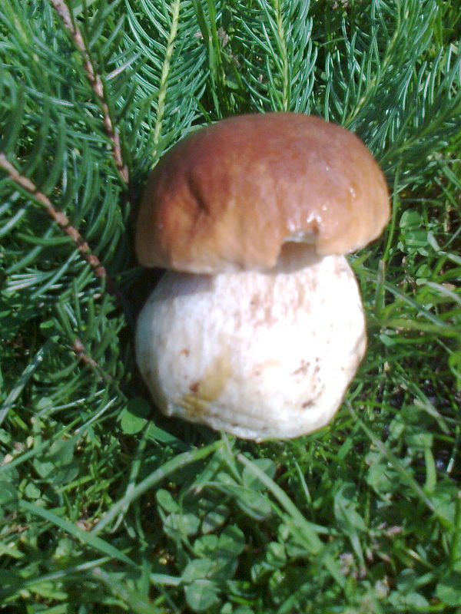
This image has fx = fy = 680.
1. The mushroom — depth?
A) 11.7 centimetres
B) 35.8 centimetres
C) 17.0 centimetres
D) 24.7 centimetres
D) 24.7 centimetres
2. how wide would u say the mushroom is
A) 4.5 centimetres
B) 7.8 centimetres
B) 7.8 centimetres
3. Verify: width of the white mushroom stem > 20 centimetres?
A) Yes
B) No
B) No
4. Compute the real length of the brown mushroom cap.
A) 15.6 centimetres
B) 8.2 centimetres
B) 8.2 centimetres
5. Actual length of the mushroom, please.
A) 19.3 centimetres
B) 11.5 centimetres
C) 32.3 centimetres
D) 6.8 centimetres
B) 11.5 centimetres
